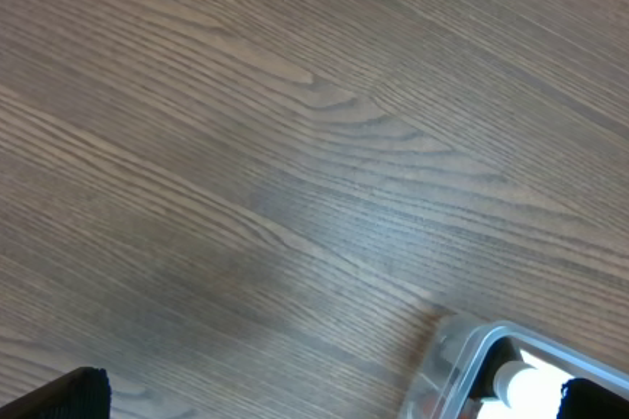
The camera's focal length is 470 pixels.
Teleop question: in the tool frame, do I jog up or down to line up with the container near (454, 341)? down
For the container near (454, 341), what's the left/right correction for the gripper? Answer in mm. right by 103 millimetres
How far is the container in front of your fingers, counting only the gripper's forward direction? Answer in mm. roughly 245 millimetres
